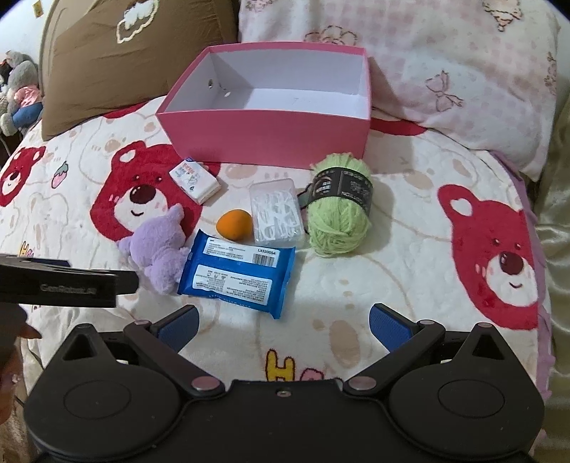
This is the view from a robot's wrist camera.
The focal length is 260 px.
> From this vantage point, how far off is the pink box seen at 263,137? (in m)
Estimated at 0.322 meters.
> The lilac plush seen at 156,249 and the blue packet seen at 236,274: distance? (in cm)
Best guess: 10.7 centimeters.
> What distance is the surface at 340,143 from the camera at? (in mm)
I'd say 306 millimeters.
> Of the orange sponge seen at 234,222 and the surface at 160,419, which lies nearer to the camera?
The surface at 160,419 is nearer the lens.
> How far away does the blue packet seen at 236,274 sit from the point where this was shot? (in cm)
Around 29.3 centimeters.
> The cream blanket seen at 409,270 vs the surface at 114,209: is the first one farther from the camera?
Nope.
